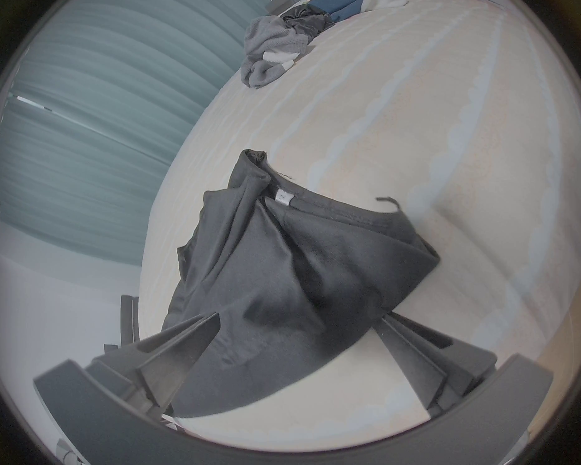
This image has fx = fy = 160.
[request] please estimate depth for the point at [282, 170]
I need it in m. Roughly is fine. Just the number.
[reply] 0.16
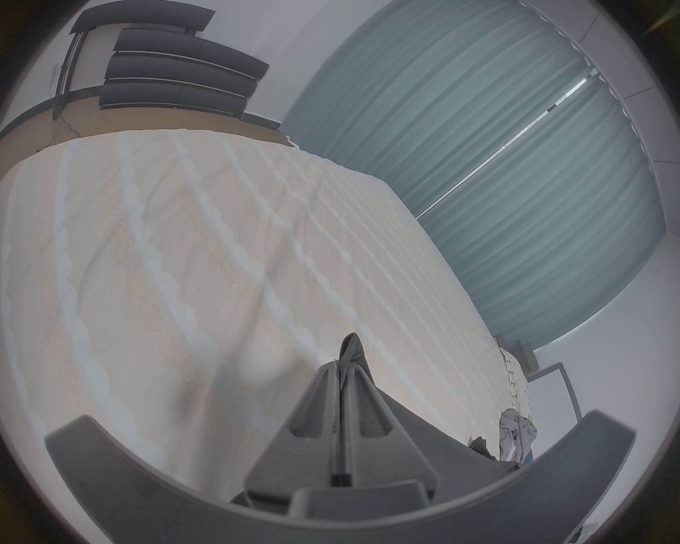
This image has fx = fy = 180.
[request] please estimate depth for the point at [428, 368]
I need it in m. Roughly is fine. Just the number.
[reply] 0.28
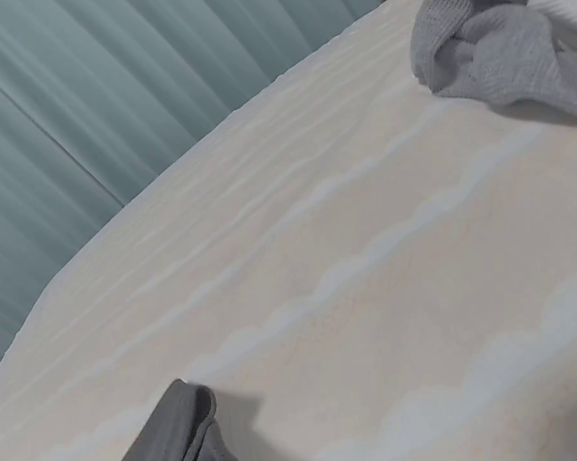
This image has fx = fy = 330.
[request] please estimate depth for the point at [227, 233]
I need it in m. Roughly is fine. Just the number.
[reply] 0.27
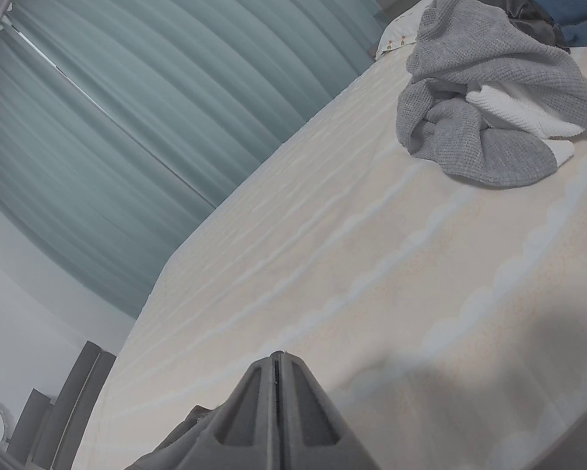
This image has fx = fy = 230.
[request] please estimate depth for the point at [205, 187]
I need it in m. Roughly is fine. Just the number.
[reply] 1.39
